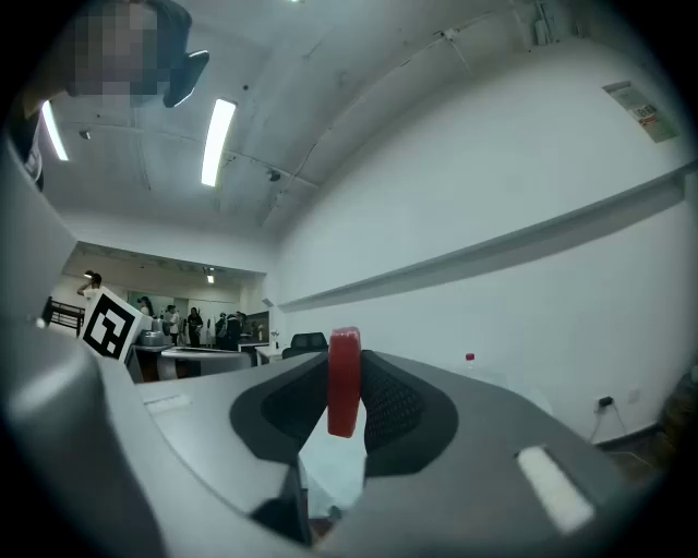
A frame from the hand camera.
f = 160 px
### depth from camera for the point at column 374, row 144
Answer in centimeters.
148.4 centimeters

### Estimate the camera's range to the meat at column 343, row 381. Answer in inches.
3.8 inches

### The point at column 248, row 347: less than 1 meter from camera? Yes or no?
No

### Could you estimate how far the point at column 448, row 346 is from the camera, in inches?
38.8 inches

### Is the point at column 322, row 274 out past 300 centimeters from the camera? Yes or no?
No

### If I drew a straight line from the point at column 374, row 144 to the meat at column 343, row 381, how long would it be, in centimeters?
205.2 centimeters

